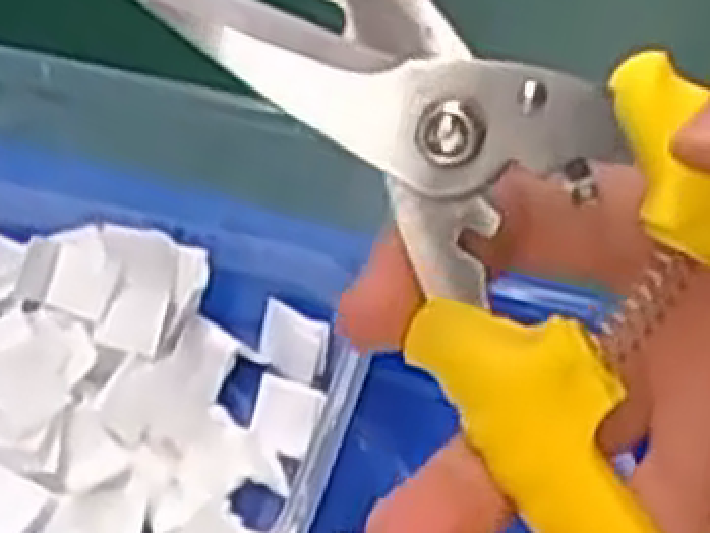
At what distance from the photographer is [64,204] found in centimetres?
36.0

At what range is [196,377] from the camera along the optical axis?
1.149 feet

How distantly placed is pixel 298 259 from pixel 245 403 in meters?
0.035

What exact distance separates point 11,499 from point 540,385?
0.422 feet

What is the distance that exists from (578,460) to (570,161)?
0.156ft

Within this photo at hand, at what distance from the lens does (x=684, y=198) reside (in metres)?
0.233

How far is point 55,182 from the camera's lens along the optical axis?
0.361 meters

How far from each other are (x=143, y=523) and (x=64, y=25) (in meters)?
0.261

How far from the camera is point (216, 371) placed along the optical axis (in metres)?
0.350

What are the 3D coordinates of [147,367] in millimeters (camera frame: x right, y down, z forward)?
(-43, 22, 341)

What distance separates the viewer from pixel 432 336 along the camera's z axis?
24.9 cm

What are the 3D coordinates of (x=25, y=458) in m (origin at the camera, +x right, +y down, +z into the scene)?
(-0.066, 0.039, 0.328)

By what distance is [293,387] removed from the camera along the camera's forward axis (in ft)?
1.125

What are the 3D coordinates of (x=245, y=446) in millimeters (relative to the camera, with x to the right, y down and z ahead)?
(-23, 39, 340)

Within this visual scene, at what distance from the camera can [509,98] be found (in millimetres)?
242

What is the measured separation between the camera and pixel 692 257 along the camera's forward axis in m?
0.238

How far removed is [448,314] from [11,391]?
4.61 inches
